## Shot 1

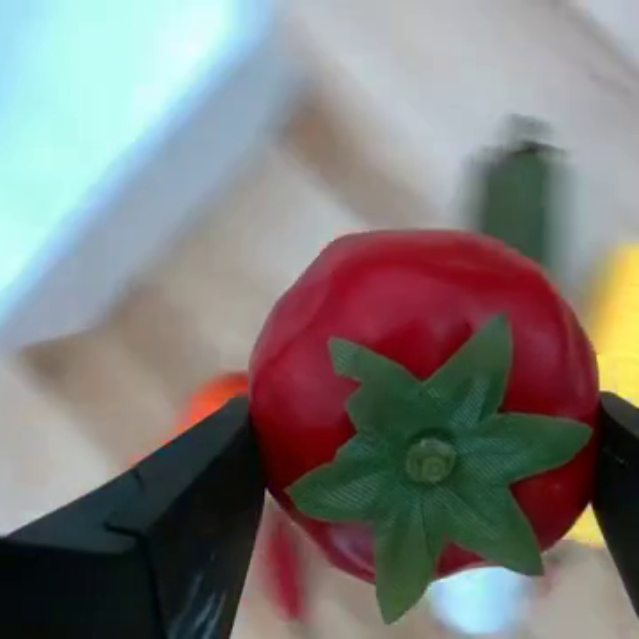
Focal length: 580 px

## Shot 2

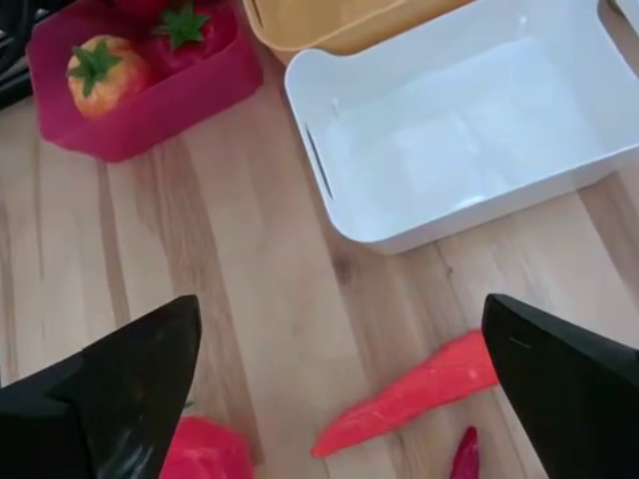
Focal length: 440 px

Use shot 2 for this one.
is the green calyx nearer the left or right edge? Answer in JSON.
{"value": "left"}
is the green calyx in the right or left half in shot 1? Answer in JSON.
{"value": "right"}
